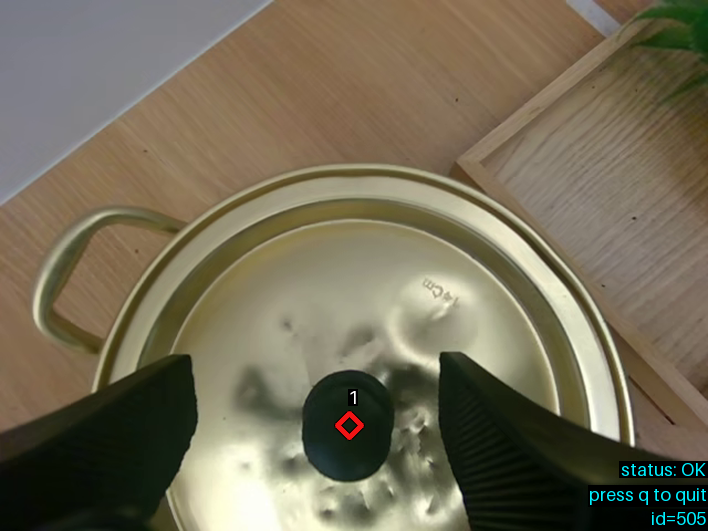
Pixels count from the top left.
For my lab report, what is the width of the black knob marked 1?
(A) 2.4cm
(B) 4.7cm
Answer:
A
